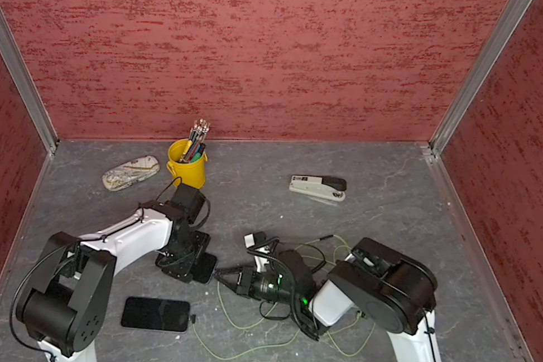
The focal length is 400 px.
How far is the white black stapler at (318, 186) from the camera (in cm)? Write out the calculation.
True size ≈ 14.8 cm
Endpoints: (290, 182), (345, 190)
Apparent size = √((345 - 290)² + (190 - 182)²) = 56 px
Distance from the camera = focal length × true size / apparent size = 400 × 14.8 / 56 = 105.7 cm
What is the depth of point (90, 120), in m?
1.22
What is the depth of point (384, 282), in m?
0.57
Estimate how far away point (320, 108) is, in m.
1.17
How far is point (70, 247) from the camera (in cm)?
53.3
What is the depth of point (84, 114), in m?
1.20
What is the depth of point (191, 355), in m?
0.85
